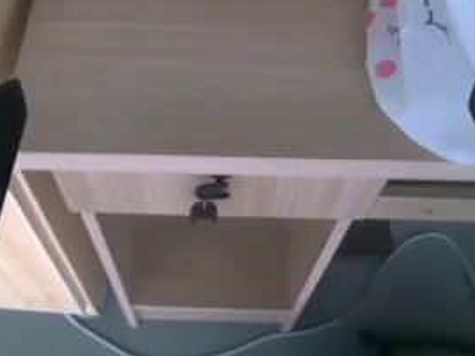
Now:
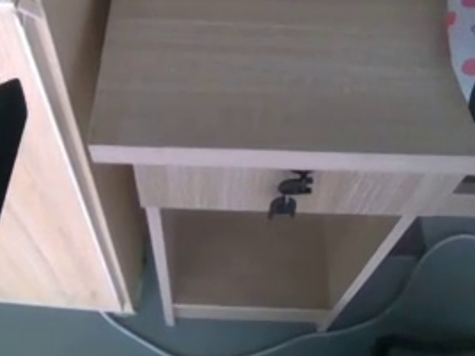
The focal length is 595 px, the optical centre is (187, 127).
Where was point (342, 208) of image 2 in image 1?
[271, 211]
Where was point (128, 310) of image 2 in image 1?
[91, 312]
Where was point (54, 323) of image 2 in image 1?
[17, 325]
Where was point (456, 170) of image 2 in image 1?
[378, 174]
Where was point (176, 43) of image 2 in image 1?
[94, 47]
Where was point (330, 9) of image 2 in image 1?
[253, 11]
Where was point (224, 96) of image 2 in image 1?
[137, 100]
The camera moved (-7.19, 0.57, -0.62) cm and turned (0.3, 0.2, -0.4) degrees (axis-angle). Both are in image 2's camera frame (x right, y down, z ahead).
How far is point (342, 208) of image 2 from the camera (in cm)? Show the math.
Match in image 1: (271, 211)
Lens distortion: small
With the camera's turn undone = (271, 211) rotated by (-0.3, -0.2, 0.4) degrees = (268, 215)
Parallax in x = 268 - 342 = -74 px
Pixels from centre = 268 - 187 = 81 px
Depth = (focal length * move right - pixels from centre * move ahead) / parallax = (595 * (-7.19) - 81 * (-0.62)) / (-74) = (-4278.05 - (-50.22)) / (-74) = -4227.83 / (-74) = 57.1 cm
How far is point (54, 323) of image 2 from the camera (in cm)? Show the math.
Match in image 1: (17, 325)
Lens distortion: small
With the camera's turn undone = (17, 325) rotated by (-0.3, -0.2, 0.4) degrees = (13, 327)
Parallax in x = 13 - 54 = -41 px
Pixels from centre = 13 - 187 = -174 px
Depth = (focal length * move right - pixels from centre * move ahead) / parallax = (595 * (-7.19) - (-174) * (-0.62)) / (-41) = (-4278.05 - 107.88) / (-41) = -4385.93 / (-41) = 107.0 cm
